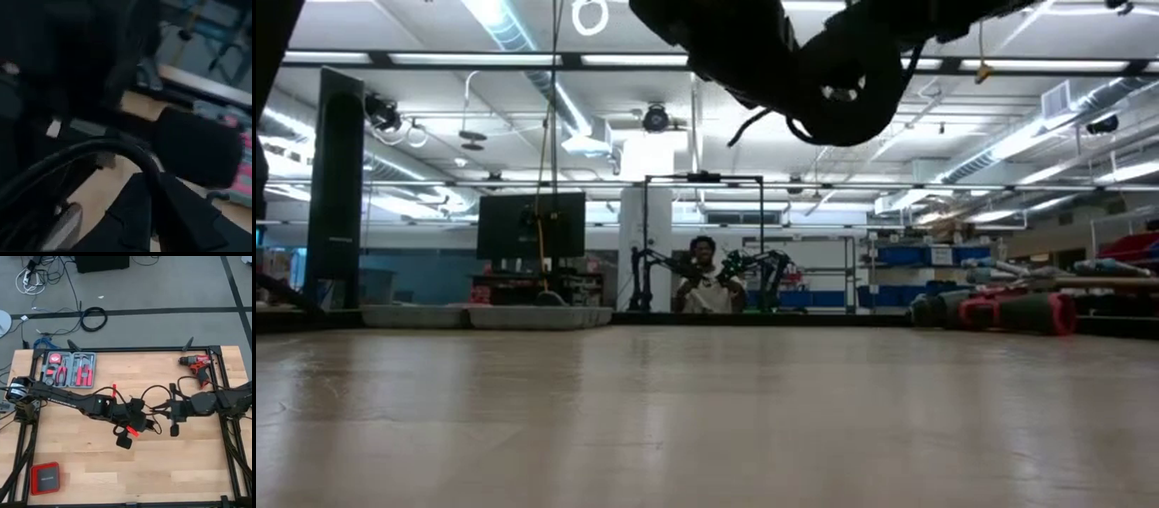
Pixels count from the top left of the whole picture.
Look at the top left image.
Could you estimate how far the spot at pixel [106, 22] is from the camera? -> That's 4 inches.
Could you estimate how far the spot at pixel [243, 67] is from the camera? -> That's 111 inches.
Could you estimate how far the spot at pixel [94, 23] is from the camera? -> That's 4 inches.
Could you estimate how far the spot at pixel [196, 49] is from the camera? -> That's 132 inches.
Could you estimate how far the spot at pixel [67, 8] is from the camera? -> That's 4 inches.
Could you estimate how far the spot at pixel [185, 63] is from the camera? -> That's 116 inches.
